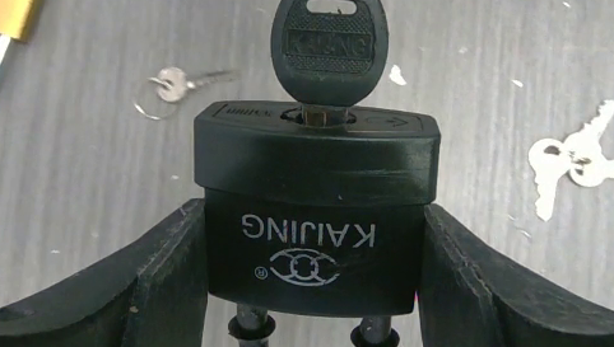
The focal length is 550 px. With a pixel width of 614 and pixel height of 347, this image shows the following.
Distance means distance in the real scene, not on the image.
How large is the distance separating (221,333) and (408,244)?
19.5 cm

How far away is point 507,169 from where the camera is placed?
11.13 inches

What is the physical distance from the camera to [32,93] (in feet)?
1.027

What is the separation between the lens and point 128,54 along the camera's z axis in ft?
1.010

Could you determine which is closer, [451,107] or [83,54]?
[451,107]

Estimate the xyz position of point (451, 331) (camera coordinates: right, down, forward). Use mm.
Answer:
(27, 29, 103)

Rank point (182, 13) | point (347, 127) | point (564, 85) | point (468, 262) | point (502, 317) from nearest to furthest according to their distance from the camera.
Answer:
1. point (502, 317)
2. point (468, 262)
3. point (347, 127)
4. point (564, 85)
5. point (182, 13)

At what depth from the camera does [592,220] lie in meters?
0.277

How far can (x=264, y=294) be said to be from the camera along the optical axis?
0.442 feet

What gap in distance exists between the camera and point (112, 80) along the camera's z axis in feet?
1.011

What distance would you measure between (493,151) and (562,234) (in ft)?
0.177

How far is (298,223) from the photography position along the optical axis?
125 millimetres

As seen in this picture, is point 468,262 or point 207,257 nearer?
point 468,262

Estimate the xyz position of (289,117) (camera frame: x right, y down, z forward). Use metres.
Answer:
(-0.004, -0.013, 0.131)

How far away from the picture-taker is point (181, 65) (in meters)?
0.304

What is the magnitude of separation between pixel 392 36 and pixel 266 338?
0.632ft

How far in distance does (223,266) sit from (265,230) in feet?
0.052

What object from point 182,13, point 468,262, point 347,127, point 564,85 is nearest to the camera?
point 468,262

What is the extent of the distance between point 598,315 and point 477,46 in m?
0.236

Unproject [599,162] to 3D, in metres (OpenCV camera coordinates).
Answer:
(0.150, -0.006, 0.277)

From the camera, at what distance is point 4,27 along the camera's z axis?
0.300 metres

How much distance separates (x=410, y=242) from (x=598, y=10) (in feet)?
0.737

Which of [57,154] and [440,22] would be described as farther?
[57,154]
